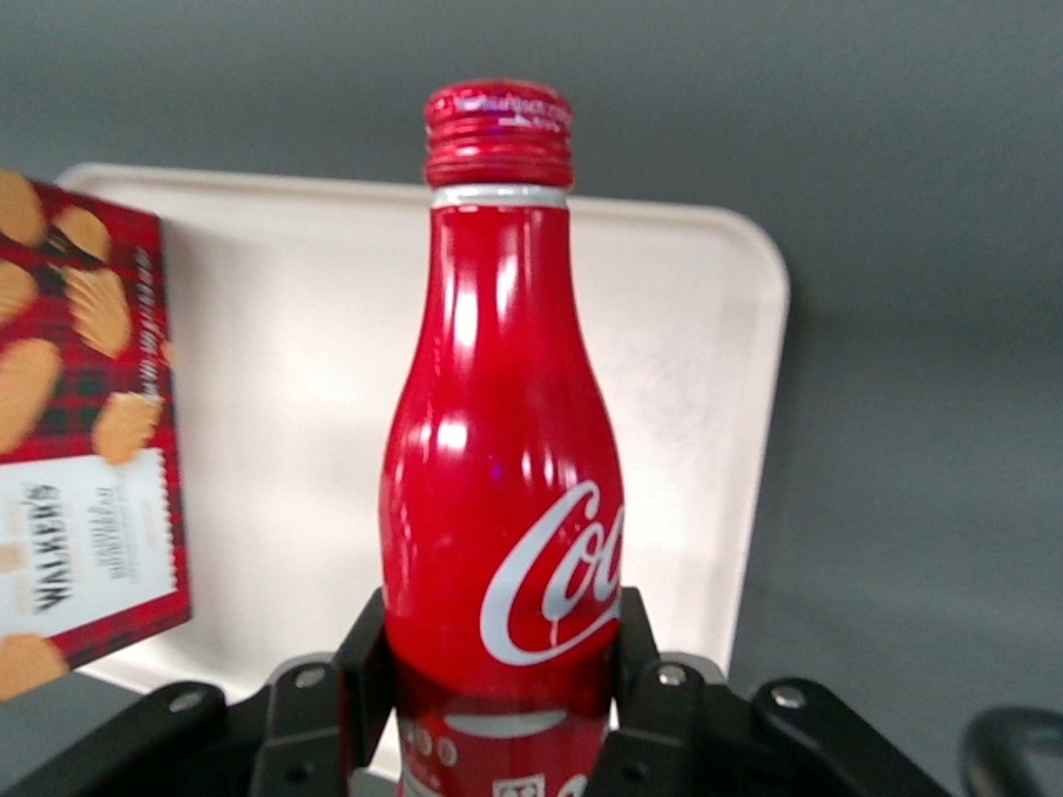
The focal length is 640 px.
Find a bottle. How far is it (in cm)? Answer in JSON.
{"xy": [500, 485], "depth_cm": 10.5}
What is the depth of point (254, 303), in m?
0.315
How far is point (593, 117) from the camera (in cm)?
27.4
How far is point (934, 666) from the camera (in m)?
0.245
